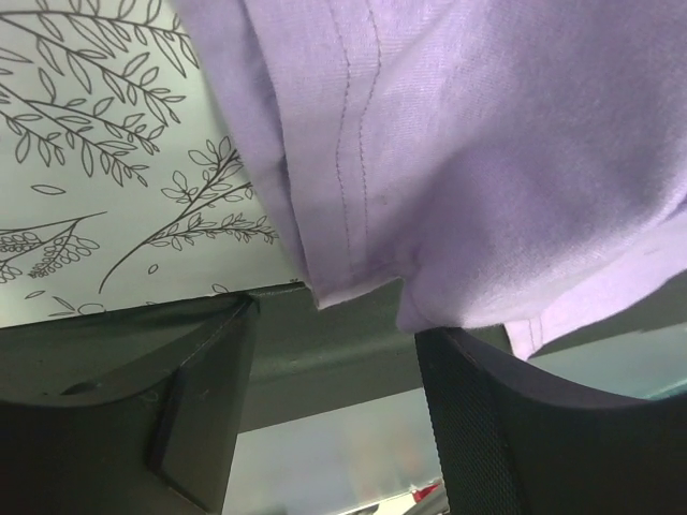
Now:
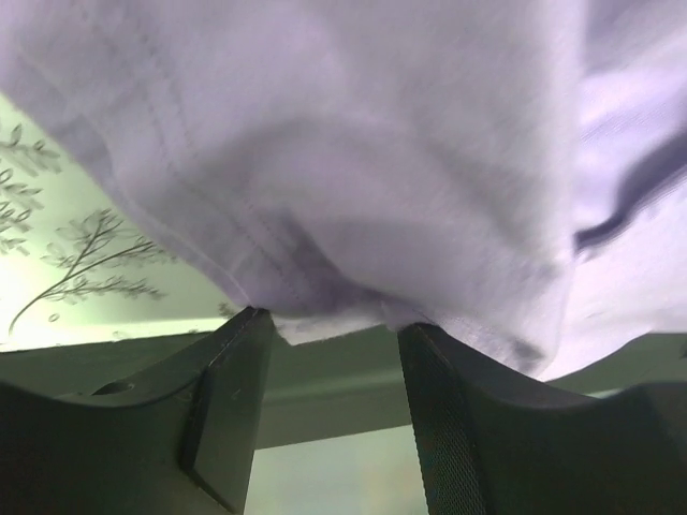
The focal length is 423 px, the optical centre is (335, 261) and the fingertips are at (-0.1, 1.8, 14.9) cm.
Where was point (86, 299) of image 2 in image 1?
[194, 244]
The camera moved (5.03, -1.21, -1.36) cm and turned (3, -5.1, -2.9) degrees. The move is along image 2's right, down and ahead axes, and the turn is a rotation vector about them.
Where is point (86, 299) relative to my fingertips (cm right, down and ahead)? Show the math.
Match in image 1: (194, 244)
Lens distortion: small
Corrected for the turn = (194, 244) rotated by (-3, 5.1, 2.9) degrees = (235, 260)
Parallax in x = 235 - 86 = 149 px
Pixels from centre = 235 - 335 = -100 px
Depth = (focal length * move right - pixels from centre * move ahead) / parallax = (423 * 5.03 - (-100) * (-1.36)) / 149 = (2127.69 - 136) / 149 = 1991.69 / 149 = 13.4 cm
Right of the camera = (x - centre x) * depth / focal length = (86 - 335) * 13.4 / 423 = -7.9 cm
Down from the camera = (y - centre y) * depth / focal length = (299 - 261) * 13.4 / 423 = 1.2 cm
From the fingertips = (right, down, depth) - fingertips = (-7.9, 1.2, 13.4) - (-0.1, 1.8, 14.9) = (-7.8, -0.6, -1.5) cm
Would the fingertips close on that exact spot? no
